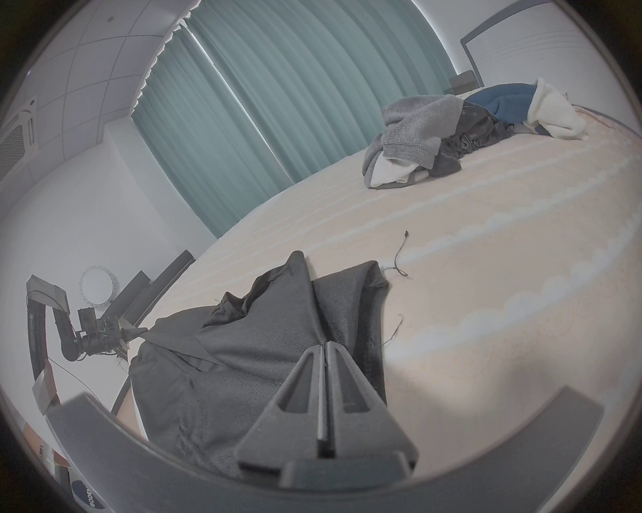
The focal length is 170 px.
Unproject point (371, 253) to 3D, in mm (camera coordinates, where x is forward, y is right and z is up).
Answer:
(172, 52, 3)

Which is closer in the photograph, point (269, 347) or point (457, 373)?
point (457, 373)

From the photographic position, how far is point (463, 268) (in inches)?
4.05

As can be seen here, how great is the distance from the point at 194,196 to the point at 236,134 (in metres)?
1.118

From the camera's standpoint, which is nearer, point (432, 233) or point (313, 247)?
point (432, 233)

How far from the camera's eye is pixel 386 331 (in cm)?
10.3

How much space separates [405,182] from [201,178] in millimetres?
2341

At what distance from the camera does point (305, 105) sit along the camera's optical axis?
1.116 meters

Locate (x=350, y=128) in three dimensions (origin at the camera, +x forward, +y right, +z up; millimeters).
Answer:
(1172, 241, 1018)

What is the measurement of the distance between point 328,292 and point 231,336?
0.105 metres

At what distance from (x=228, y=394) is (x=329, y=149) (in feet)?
5.217

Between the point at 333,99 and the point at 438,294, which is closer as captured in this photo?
the point at 438,294

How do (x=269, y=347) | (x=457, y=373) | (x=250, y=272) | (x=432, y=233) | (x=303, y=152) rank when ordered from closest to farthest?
(x=457, y=373) < (x=269, y=347) < (x=432, y=233) < (x=250, y=272) < (x=303, y=152)

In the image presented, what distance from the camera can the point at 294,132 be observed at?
1281 mm

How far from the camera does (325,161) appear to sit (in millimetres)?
1395

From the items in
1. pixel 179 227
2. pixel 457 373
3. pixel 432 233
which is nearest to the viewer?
pixel 457 373

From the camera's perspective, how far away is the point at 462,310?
8.4 cm

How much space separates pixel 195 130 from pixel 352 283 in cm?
230.7

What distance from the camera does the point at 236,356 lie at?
130 millimetres

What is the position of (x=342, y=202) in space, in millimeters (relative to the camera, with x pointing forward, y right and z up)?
(336, 45, 108)

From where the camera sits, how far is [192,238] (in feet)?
6.834

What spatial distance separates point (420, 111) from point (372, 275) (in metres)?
0.269

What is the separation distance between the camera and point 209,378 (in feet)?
0.415
